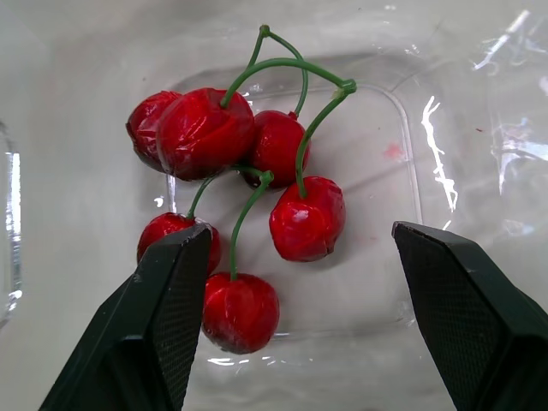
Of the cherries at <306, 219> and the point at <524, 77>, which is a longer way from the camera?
the point at <524, 77>

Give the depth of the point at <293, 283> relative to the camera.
13.6 centimeters

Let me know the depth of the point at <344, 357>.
13.1 centimeters

